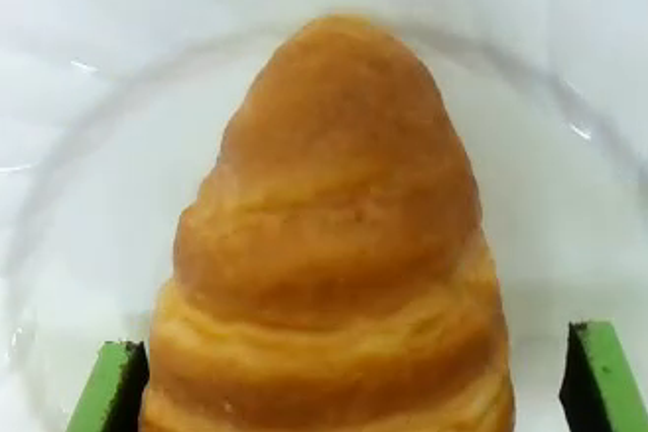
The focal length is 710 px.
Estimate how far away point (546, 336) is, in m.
0.126
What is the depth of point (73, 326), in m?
0.125
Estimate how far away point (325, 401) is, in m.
0.092
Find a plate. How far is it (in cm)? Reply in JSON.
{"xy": [647, 123], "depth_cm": 10.2}
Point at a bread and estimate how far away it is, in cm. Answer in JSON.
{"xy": [327, 409], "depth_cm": 9.2}
